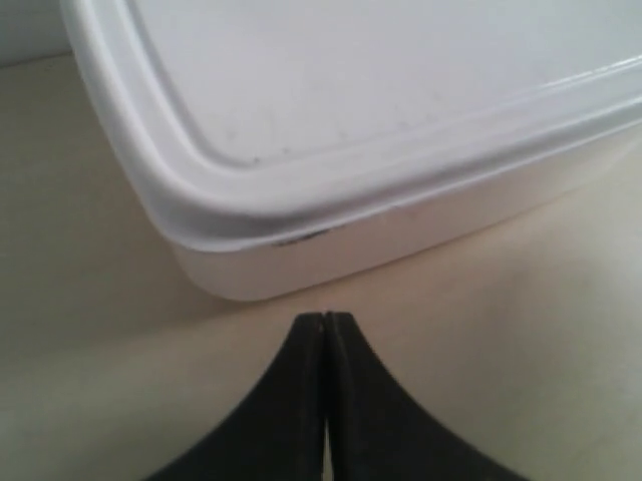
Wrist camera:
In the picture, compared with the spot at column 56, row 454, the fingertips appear higher.
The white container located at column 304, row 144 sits 5 centimeters from the gripper's fingertips.
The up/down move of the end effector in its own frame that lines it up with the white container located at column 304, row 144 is 5 centimeters up.
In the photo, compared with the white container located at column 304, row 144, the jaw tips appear lower.
